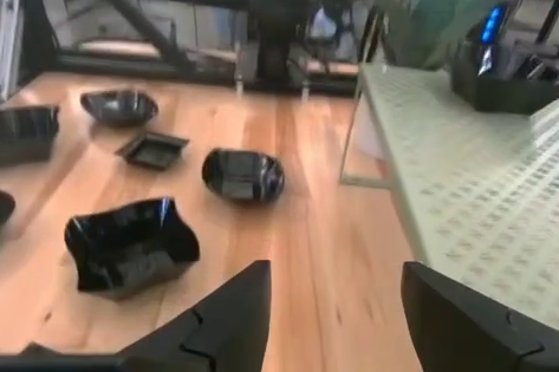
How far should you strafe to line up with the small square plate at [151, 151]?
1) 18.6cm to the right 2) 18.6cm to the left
2
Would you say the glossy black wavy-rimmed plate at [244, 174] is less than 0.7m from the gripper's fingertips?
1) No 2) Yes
2
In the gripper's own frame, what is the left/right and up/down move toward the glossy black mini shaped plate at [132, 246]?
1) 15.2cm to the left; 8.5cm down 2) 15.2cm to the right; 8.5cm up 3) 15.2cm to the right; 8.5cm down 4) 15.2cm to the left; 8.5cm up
1
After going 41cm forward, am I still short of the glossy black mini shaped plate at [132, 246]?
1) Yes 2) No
2
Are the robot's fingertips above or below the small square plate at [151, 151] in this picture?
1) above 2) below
2
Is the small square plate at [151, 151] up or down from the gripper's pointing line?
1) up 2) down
2
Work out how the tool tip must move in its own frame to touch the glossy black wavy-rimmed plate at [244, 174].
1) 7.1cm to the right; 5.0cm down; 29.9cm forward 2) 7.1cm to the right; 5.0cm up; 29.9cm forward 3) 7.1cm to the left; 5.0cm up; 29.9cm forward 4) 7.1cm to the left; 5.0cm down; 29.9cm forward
4
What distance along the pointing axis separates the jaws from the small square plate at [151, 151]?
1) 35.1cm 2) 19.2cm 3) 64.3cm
1
